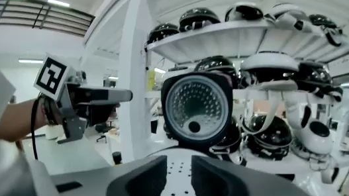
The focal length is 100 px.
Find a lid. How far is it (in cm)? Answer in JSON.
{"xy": [196, 108], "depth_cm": 35.2}
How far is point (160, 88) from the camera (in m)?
0.794
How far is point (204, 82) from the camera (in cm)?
31.2
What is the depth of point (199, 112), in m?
0.348
